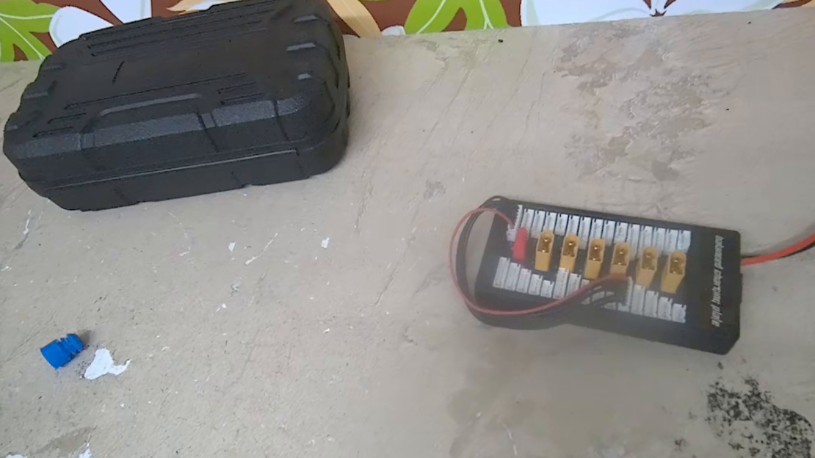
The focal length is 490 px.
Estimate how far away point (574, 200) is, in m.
0.330
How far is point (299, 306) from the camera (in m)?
0.324
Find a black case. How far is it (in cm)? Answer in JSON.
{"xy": [200, 103], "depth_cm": 33.8}
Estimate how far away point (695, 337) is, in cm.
25.8
